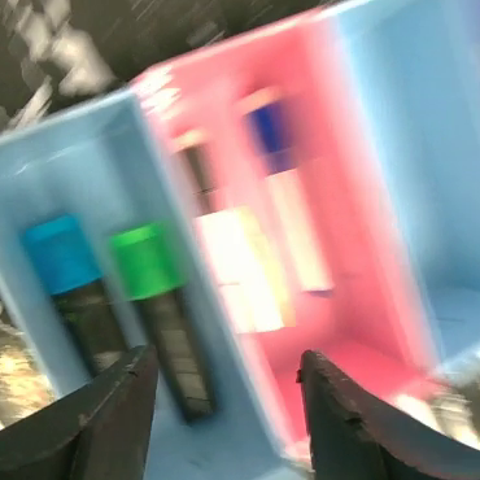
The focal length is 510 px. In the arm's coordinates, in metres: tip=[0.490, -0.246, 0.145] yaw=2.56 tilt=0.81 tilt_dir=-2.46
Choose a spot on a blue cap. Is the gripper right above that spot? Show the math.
Blue cap: at (56, 245)
Where the gripper would land: (169, 310)
Gap right in the image ≈ -0.051 m
Gap up in the image ≈ 0.030 m
Image right, in the arm's axes = (cos(yaw), sin(yaw)) = (cos(2.56), sin(2.56)) = (-0.836, 0.549)
Image up, in the arm's axes = (-sin(yaw), cos(yaw)) = (-0.549, -0.836)
Move = gap right × image right + gap up × image up = -0.051 × (-0.836, 0.549) + 0.030 × (-0.549, -0.836) = (0.026, -0.053) m
Goal = tip + move = (0.490, -0.246) + (0.026, -0.053) = (0.516, -0.299) m
Distance to move = √(0.026² + (-0.053)²) = 0.059 m
Lined up (within 0.02 m)? 0.059 ≥ 0.02, so no
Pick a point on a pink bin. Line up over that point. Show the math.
Pink bin: at (361, 321)
Where the gripper would land: (169, 310)
Gap right in the image ≈ 0.104 m
Gap up in the image ≈ -0.009 m
Image right, in the arm's axes = (cos(yaw), sin(yaw)) = (cos(2.56), sin(2.56)) = (-0.836, 0.549)
Image up, in the arm's axes = (-sin(yaw), cos(yaw)) = (-0.549, -0.836)
Move = gap right × image right + gap up × image up = 0.104 × (-0.836, 0.549) + (-0.009) × (-0.549, -0.836) = (-0.082, 0.065) m
Goal = tip + move = (0.490, -0.246) + (-0.082, 0.065) = (0.408, -0.181) m
Distance to move = √((-0.082)² + 0.065²) = 0.105 m
Lined up before moving (within 0.02 m)? 0.105 ≥ 0.02, so no
